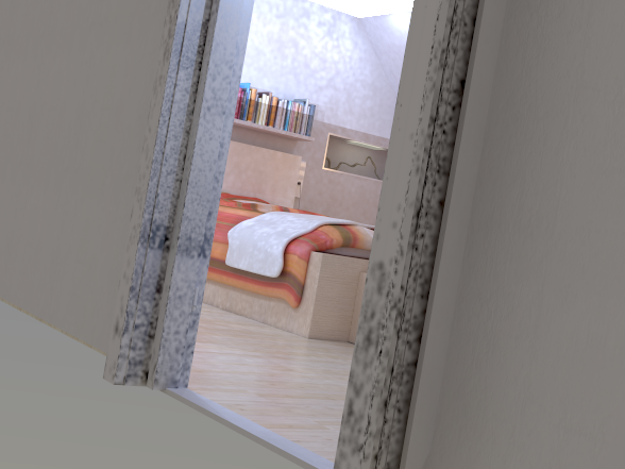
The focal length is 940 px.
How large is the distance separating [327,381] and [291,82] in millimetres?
4740

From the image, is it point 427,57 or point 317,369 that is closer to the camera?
point 427,57

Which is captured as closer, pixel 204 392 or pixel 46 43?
pixel 204 392

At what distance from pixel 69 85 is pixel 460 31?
2038 millimetres

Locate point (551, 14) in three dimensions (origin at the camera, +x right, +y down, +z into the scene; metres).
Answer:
(0.40, -0.36, 1.56)

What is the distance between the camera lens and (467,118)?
5.31 ft

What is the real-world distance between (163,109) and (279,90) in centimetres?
504

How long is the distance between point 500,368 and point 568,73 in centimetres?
49

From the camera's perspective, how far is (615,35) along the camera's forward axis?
4.74ft

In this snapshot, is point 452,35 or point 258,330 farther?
point 258,330

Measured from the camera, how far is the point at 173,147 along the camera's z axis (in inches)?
91.6

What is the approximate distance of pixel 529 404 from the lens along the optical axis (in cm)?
148

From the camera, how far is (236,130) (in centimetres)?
710

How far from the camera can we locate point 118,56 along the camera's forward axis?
3.01 metres

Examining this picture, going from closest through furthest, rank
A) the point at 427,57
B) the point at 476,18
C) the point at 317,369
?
the point at 427,57
the point at 476,18
the point at 317,369

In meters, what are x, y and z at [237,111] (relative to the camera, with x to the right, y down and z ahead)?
(-0.55, -0.90, 6.86)

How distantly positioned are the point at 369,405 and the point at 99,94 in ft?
6.25

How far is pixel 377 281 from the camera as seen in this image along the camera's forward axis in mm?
1553

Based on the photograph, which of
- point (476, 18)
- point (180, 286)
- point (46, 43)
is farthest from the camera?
point (46, 43)

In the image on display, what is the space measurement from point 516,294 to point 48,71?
2.49 meters

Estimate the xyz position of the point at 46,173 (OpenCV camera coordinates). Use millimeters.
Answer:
(-958, -218, 3396)

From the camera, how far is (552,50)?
1544 millimetres

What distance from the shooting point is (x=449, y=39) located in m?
1.62
